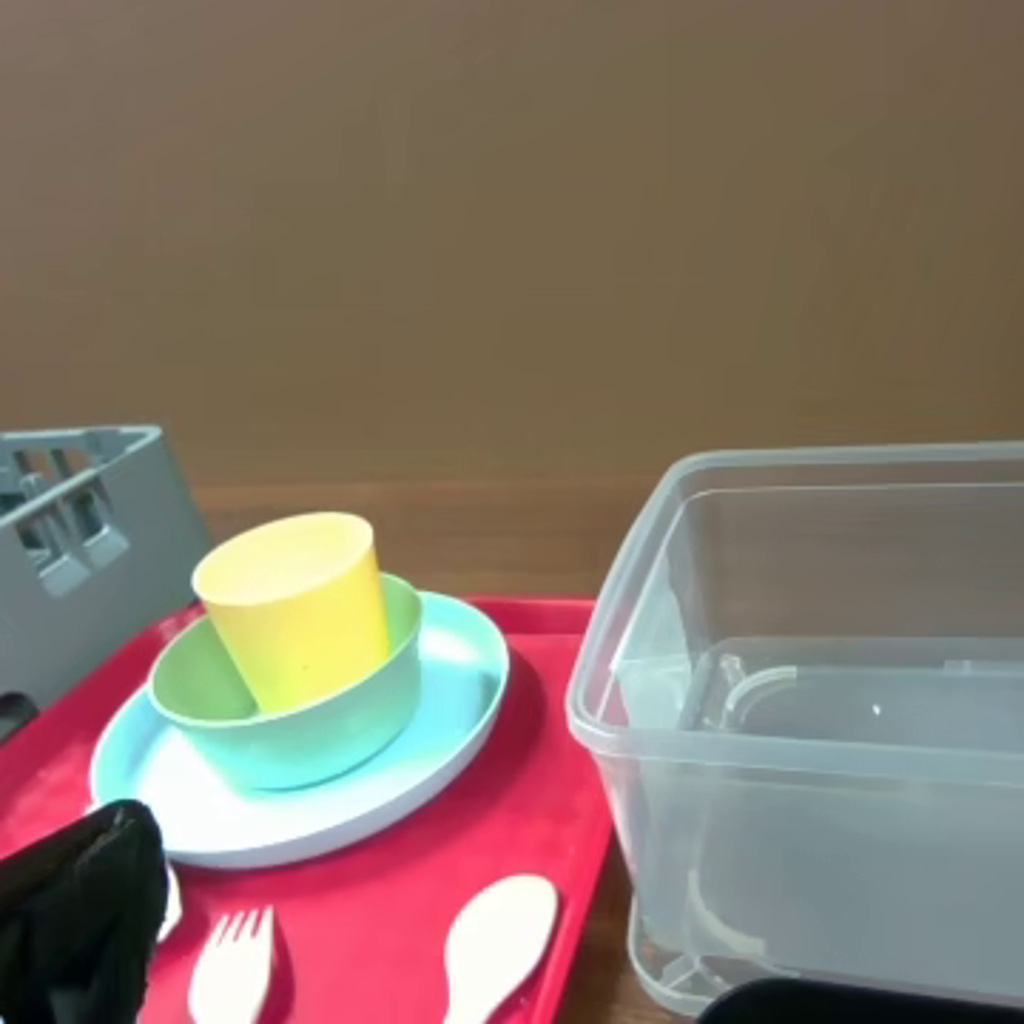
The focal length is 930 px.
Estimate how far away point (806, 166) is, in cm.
54.7
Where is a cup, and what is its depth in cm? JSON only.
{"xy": [288, 578], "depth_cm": 37.5}
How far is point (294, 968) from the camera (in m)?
0.31
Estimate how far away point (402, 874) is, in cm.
34.0
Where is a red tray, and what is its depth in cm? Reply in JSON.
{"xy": [371, 900], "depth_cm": 33.1}
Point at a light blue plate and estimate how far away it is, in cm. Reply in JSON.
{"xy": [231, 826], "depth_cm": 36.9}
